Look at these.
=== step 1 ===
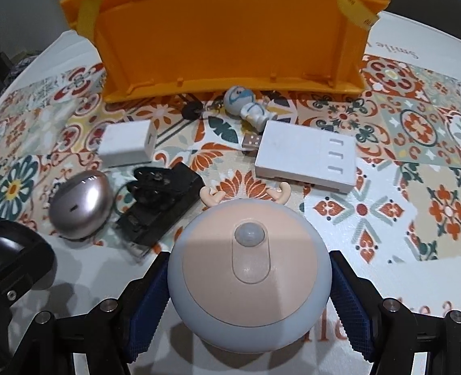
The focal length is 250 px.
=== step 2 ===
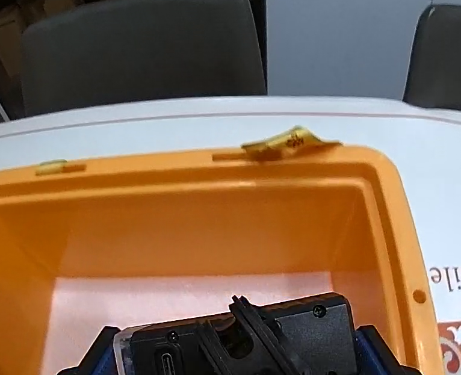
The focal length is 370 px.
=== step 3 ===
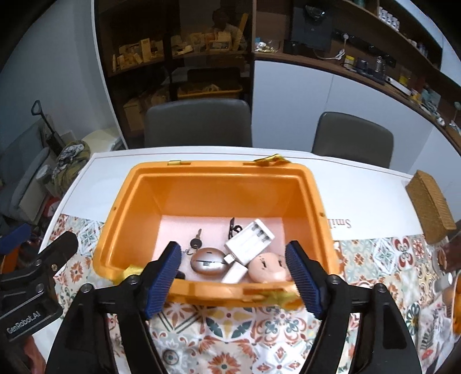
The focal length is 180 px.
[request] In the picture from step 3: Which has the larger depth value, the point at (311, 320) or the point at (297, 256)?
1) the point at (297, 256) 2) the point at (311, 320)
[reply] 2
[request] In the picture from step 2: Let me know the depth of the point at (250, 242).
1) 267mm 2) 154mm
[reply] 1
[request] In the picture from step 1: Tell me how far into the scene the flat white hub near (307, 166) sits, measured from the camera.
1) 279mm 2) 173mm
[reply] 2
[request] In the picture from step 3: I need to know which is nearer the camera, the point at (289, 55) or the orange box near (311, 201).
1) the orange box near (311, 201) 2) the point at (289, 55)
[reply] 1
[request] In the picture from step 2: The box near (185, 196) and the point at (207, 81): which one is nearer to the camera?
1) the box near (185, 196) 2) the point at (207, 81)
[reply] 1
